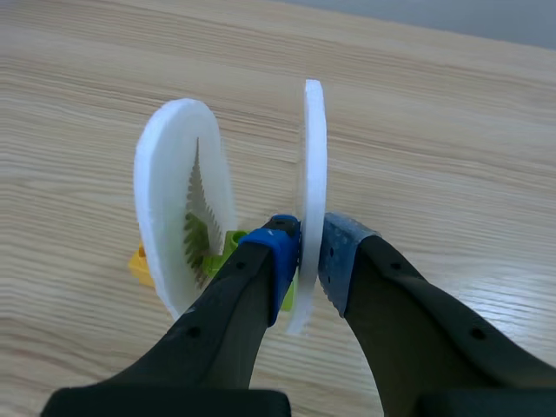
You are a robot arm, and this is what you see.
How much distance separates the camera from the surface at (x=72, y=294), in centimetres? It's 17.2 cm away.
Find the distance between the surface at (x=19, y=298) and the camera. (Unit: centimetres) The depth is 16.8 cm.
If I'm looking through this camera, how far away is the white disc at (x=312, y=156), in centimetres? Approximately 12.2 cm.
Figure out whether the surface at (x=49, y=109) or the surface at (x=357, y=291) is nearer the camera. Closer: the surface at (x=357, y=291)
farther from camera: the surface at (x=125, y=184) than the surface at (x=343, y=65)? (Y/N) N
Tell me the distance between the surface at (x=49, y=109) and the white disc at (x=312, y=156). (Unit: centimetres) Estimated: 22.6 cm.
